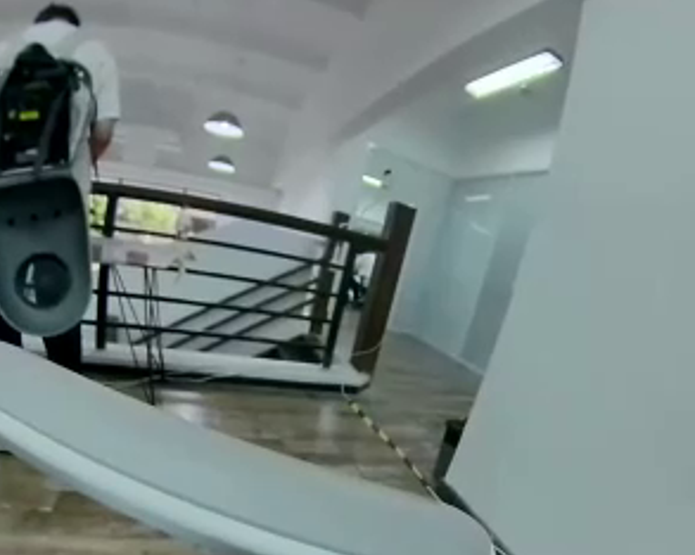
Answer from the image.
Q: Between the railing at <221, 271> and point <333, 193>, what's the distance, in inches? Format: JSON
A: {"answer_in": 102.4}
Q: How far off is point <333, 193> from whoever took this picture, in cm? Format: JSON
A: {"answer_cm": 448.2}
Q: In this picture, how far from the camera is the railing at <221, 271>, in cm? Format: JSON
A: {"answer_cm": 213.6}
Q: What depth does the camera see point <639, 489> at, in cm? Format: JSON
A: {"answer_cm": 60.8}
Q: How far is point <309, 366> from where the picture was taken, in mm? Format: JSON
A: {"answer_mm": 2346}
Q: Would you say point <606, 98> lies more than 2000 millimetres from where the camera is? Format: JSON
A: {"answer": false}
